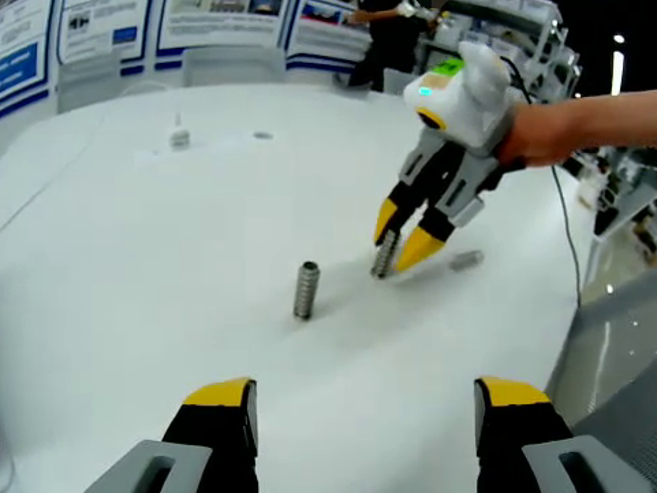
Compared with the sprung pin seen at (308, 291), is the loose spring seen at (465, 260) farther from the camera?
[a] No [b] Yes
b
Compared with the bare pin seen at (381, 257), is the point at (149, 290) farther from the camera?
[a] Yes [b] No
b
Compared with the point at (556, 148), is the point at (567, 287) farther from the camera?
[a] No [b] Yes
b
